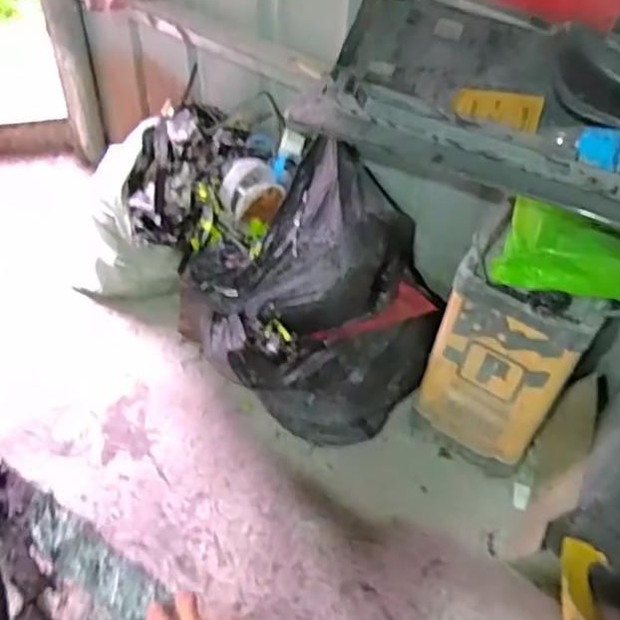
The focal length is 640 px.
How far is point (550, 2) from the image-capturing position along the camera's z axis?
1144mm

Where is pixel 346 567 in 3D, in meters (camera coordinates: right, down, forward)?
(0.088, 0.617, 1.544)

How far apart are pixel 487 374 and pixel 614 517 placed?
39.6 centimetres

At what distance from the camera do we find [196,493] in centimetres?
166.5

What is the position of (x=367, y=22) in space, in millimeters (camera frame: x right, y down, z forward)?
(114, -572, 1254)

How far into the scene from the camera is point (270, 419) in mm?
1792

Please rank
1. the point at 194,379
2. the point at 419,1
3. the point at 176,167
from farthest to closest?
the point at 194,379
the point at 176,167
the point at 419,1

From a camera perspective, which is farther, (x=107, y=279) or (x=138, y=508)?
(x=107, y=279)

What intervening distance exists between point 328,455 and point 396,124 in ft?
3.222

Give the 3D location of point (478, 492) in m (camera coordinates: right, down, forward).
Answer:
(0.450, 0.486, 1.706)

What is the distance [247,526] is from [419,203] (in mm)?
1019

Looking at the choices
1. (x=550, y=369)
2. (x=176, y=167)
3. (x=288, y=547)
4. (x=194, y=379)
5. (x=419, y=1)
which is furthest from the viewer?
(x=194, y=379)

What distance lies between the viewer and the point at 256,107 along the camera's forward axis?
6.470ft

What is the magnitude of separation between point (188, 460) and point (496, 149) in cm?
115.3

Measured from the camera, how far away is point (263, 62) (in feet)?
5.904

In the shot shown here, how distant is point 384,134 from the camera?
1164 mm

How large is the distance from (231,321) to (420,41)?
80.8 cm

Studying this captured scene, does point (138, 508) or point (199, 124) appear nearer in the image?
point (138, 508)

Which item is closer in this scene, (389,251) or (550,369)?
(550,369)

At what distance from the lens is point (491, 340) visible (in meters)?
1.444

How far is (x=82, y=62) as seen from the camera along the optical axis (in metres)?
2.298

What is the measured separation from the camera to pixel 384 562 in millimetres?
1542

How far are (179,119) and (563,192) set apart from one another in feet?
3.708
